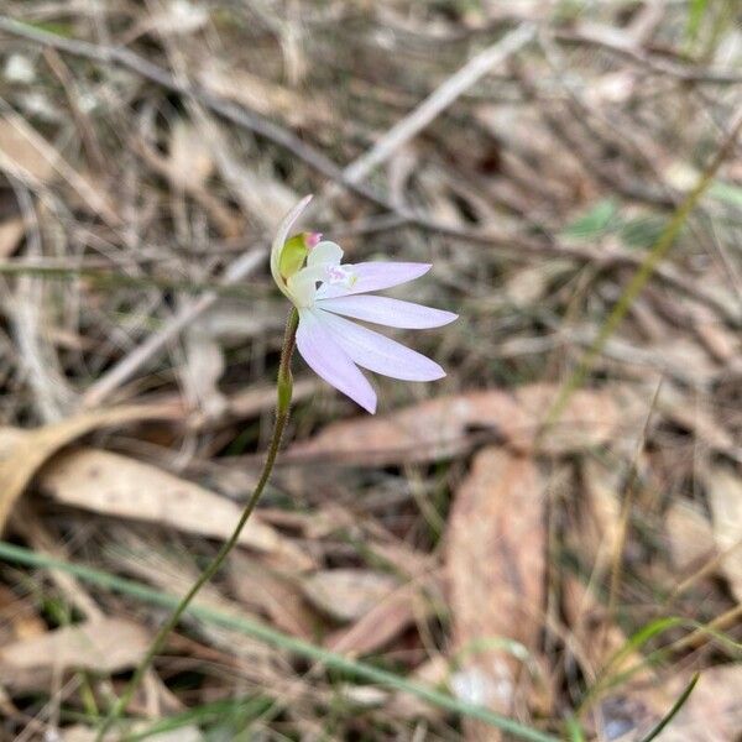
At its longest, the white petal at <387, 312> measures roughly 2.0 cm.
The physical width of the orchid flower comes out to 2.8 cm.
In camera coordinates, the brown fallen leaf at <470, 417> has a depth of 31.6 cm.
The range from the camera to the orchid flower is 19.9 cm.
